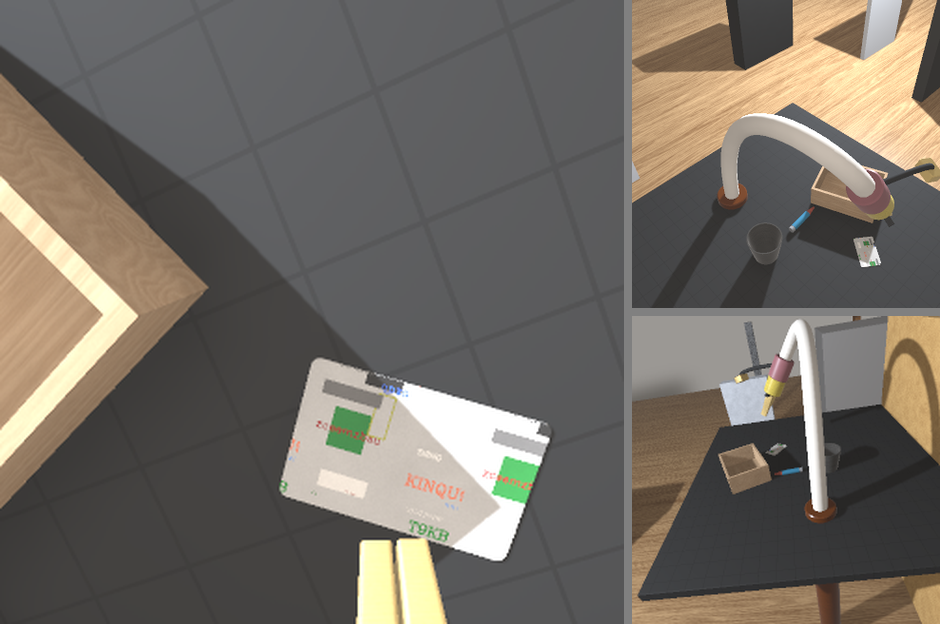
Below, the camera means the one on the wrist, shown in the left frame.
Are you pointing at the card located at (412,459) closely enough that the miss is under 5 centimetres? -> No.
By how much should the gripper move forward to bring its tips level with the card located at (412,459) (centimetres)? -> The axial distance from the jaws to the card located at (412,459) is 11.8 centimetres.
